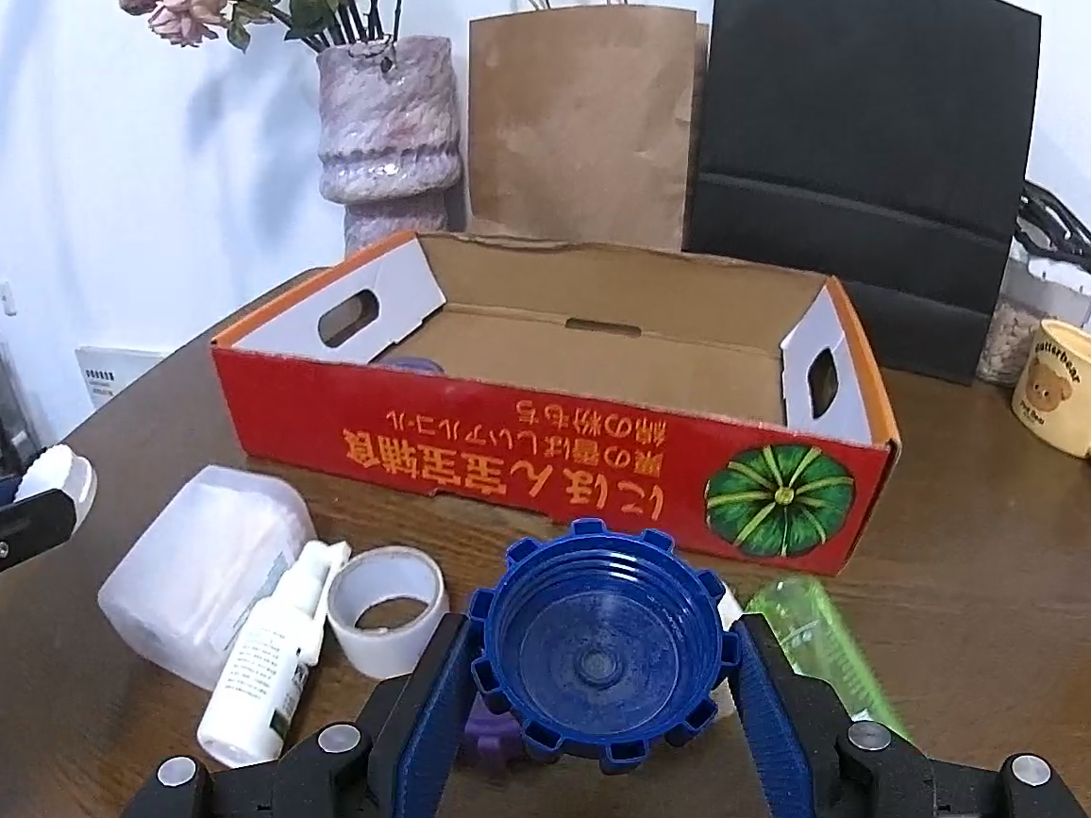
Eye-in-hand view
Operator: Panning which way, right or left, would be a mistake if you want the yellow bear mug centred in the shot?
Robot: left
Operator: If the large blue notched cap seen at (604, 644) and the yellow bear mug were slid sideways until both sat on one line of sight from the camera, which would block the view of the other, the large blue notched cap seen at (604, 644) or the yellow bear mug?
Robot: the large blue notched cap
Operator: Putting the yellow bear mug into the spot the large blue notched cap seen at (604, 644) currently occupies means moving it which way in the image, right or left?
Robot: left
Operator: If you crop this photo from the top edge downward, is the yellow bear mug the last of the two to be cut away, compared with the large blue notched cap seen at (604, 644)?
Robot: no
